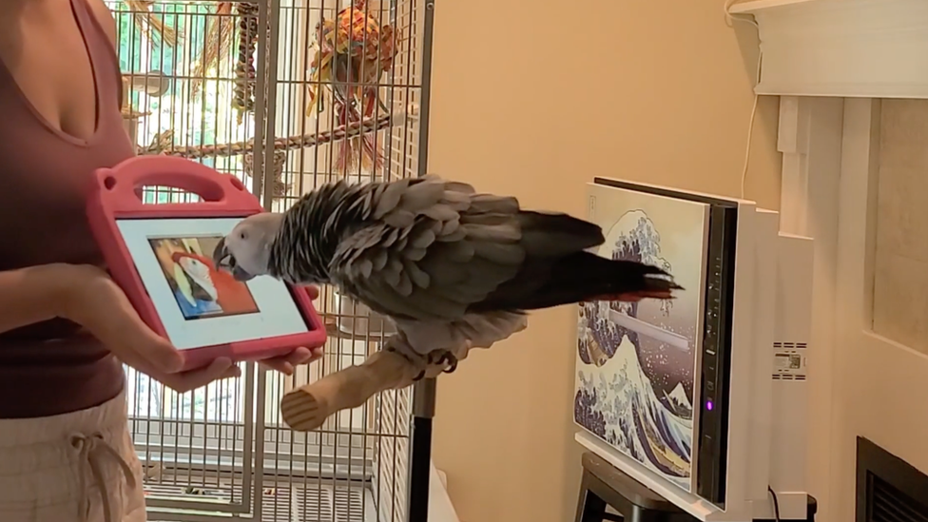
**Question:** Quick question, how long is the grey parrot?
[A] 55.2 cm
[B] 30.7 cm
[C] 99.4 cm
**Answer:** B

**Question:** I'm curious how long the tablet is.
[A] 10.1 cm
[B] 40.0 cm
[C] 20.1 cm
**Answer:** C

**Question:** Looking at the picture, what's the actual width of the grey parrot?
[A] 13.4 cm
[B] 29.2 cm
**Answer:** A

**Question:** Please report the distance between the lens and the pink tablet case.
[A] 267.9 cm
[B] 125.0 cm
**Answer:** B

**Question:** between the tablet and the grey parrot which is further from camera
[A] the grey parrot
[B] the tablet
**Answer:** B

